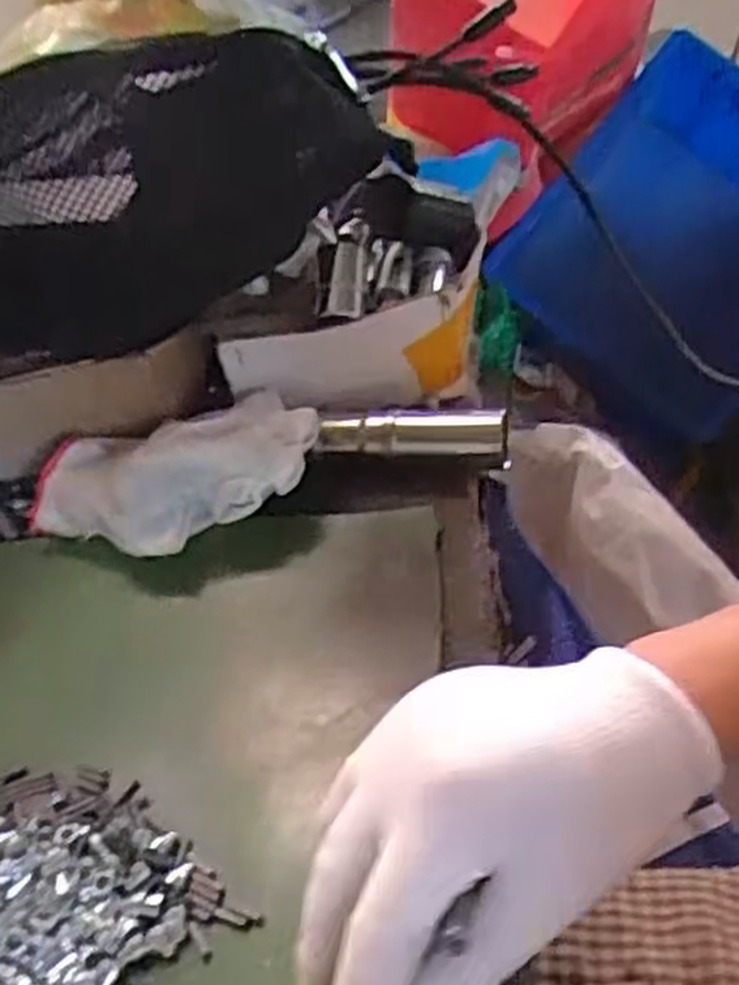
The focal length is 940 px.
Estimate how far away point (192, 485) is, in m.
0.413
